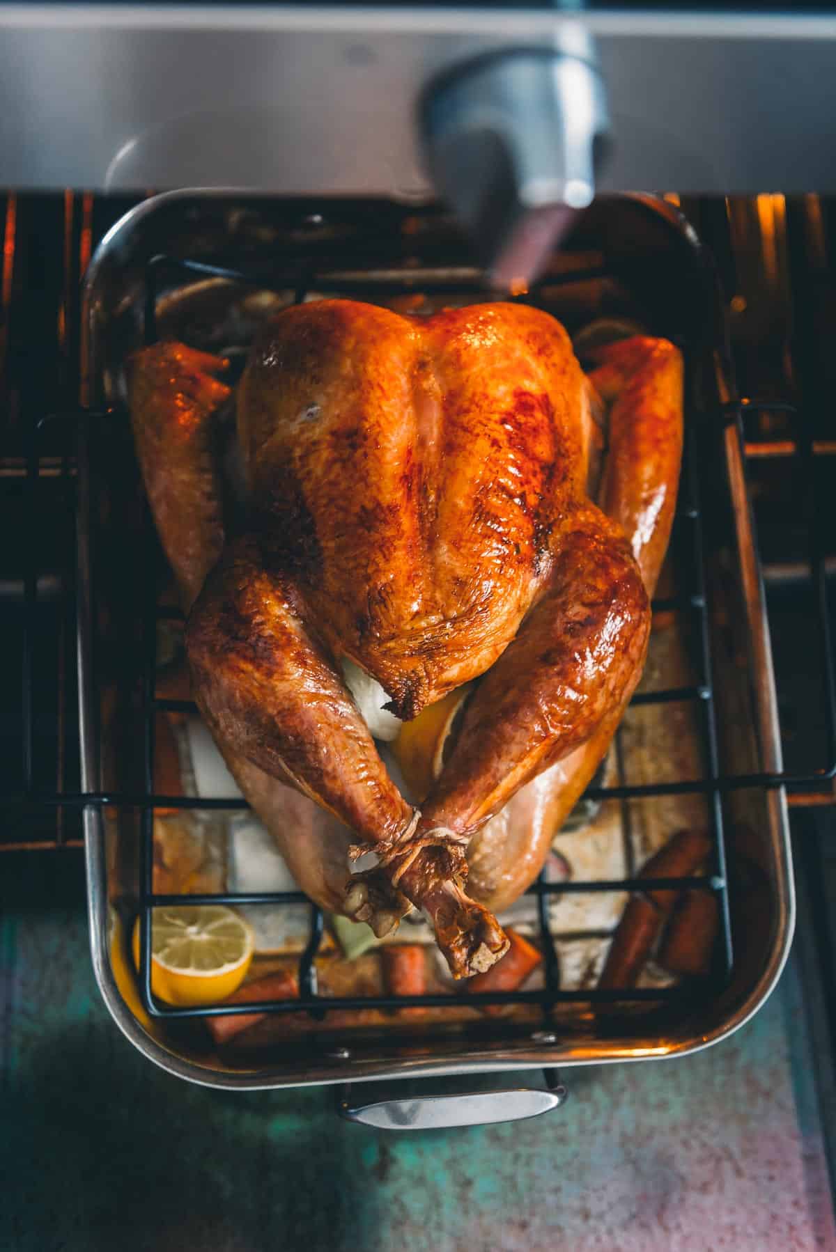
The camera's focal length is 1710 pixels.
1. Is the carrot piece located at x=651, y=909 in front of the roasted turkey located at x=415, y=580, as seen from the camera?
no
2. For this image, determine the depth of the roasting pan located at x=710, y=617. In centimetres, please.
85.4cm
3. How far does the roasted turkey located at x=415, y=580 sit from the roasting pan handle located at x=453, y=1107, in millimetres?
233mm
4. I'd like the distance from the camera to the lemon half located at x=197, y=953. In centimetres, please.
81.6cm
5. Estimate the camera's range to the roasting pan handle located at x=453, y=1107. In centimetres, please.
75.4cm
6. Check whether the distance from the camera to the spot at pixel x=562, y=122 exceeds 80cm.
no
